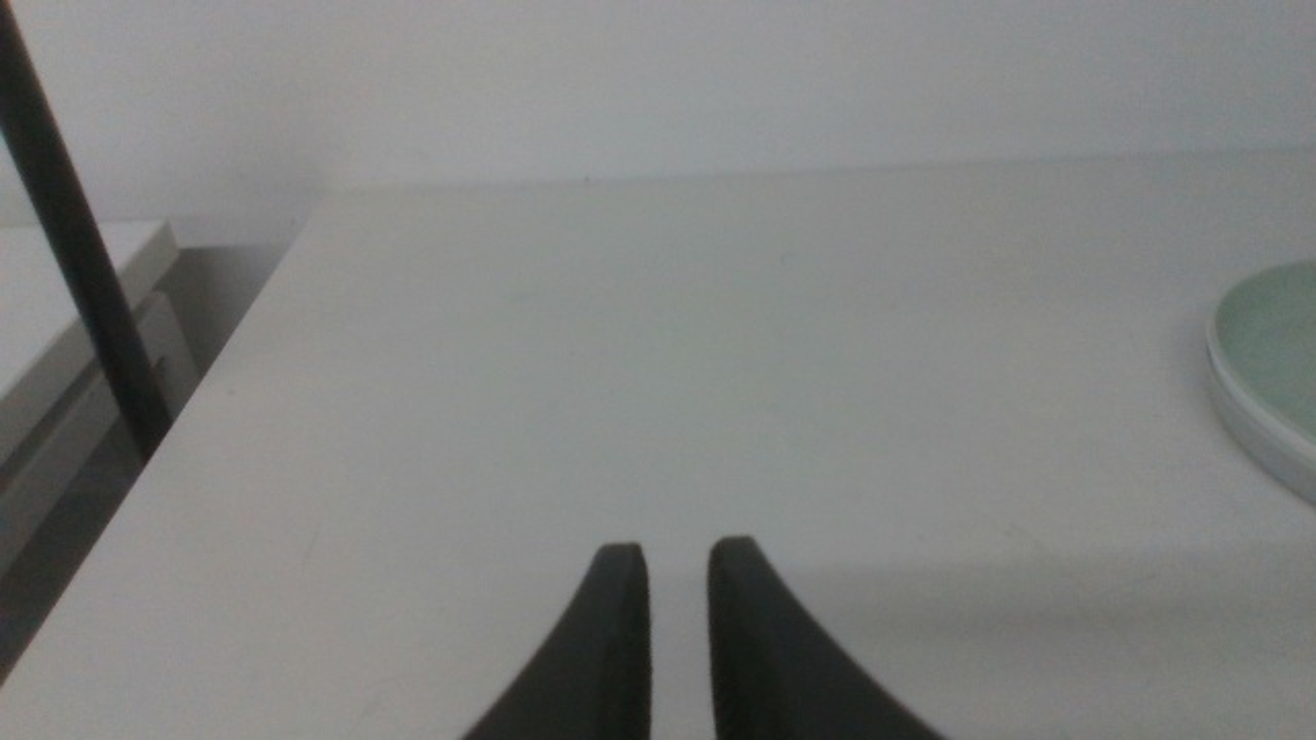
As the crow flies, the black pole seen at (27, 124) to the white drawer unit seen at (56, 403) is 6.5 in.
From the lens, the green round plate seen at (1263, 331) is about 16.4 in away.
